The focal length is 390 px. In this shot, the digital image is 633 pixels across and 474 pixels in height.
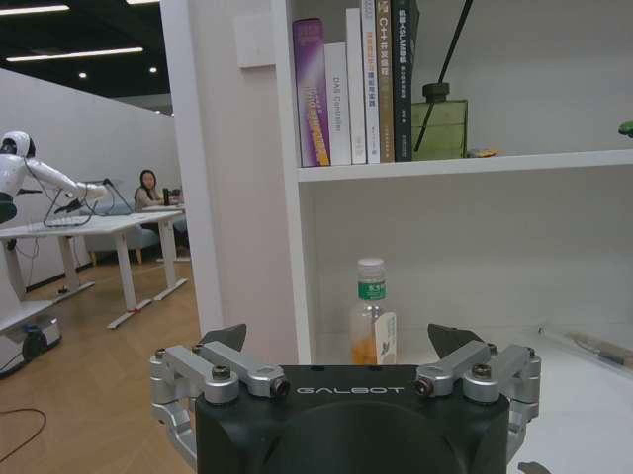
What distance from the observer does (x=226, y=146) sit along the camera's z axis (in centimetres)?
76.6

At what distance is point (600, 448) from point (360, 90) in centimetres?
53.4

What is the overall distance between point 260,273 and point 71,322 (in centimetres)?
292.7

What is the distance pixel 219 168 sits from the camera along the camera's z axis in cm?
77.6

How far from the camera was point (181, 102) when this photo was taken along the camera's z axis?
74.7 centimetres

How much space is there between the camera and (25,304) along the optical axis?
260.6 cm

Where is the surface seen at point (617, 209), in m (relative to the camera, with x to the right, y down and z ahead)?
(0.568, -0.063, 0.734)

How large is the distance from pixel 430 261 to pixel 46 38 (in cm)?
642.8

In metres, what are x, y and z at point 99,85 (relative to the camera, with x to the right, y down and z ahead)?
(-3.216, -2.322, 5.680)

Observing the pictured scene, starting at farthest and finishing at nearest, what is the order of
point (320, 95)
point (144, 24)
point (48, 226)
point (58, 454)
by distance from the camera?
point (144, 24)
point (48, 226)
point (58, 454)
point (320, 95)

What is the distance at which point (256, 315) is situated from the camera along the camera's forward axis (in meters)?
0.836

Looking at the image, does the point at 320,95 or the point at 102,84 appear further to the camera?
the point at 102,84

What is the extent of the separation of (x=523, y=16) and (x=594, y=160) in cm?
34.6

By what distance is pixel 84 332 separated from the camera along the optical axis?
2.826 m

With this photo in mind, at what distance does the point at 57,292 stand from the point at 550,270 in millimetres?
4338

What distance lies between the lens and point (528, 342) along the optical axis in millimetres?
722

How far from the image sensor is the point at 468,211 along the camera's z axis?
75.3cm

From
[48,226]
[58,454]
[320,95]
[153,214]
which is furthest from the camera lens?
[153,214]

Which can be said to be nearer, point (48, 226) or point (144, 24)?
point (48, 226)

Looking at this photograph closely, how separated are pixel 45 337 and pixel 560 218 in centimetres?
292.4

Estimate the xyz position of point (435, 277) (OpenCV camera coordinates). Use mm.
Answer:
(236, 70, 784)

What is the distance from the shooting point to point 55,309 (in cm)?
335.1

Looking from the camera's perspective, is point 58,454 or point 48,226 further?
point 48,226
